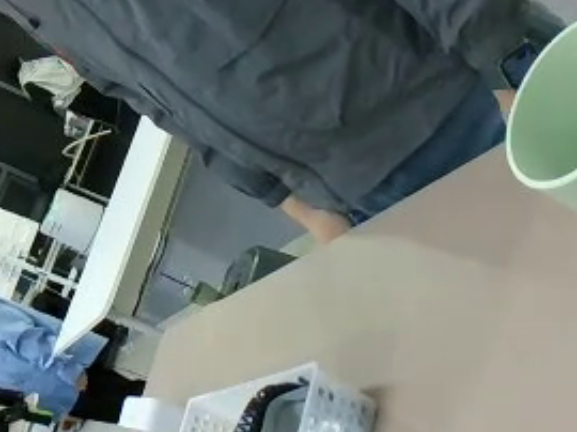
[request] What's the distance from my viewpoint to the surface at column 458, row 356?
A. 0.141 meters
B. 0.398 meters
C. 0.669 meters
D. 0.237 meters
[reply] C.
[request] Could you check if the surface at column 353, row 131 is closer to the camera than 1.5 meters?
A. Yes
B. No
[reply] A.
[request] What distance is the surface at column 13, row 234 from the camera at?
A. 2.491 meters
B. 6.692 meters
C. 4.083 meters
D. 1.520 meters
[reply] C.
